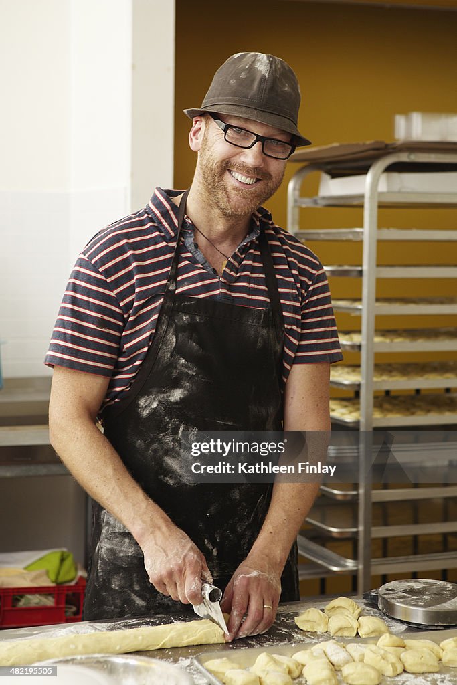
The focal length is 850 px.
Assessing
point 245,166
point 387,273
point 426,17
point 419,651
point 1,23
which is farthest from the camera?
point 426,17

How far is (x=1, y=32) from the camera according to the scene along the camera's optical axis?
146 inches

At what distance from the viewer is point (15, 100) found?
3.78m

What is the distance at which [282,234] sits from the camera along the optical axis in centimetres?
205

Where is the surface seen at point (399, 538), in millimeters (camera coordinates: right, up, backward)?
(763, -875, -3789)

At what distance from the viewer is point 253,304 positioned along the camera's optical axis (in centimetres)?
192

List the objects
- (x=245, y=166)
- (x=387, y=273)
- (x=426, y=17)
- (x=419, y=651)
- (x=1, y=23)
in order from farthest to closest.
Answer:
(x=426, y=17) → (x=1, y=23) → (x=387, y=273) → (x=245, y=166) → (x=419, y=651)

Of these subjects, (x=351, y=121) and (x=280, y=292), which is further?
(x=351, y=121)

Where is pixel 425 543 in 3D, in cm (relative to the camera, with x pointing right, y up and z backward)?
(87, -89, -377)

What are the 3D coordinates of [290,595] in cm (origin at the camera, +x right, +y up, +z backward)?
(14, -58, -195)

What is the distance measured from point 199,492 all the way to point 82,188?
2.18 m

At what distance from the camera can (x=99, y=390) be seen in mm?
1775

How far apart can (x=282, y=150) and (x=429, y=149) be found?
1.45m

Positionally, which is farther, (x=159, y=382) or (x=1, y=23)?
(x=1, y=23)

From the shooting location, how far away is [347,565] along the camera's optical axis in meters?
3.16

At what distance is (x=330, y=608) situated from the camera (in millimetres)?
1654

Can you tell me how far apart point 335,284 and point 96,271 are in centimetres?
275

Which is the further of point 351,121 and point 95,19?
point 351,121

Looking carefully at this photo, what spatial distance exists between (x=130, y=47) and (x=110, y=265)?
4.66 ft

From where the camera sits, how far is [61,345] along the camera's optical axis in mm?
1726

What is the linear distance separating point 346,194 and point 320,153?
7.6 inches

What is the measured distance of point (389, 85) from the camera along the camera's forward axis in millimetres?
4395

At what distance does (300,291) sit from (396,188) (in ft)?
4.45
